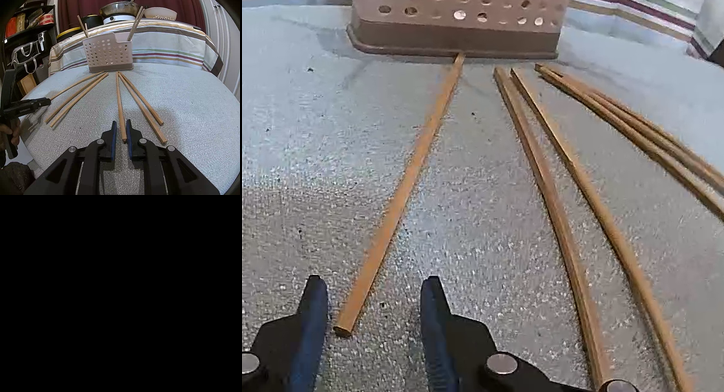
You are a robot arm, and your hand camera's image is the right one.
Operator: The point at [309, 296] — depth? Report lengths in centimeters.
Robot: 9.9 cm
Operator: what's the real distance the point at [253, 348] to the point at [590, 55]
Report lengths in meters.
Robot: 0.386 m
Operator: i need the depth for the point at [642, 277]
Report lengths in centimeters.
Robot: 16.7 cm
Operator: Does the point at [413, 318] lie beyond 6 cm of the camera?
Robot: yes
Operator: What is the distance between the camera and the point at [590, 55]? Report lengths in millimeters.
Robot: 377 mm
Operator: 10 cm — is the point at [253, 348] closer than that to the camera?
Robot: yes
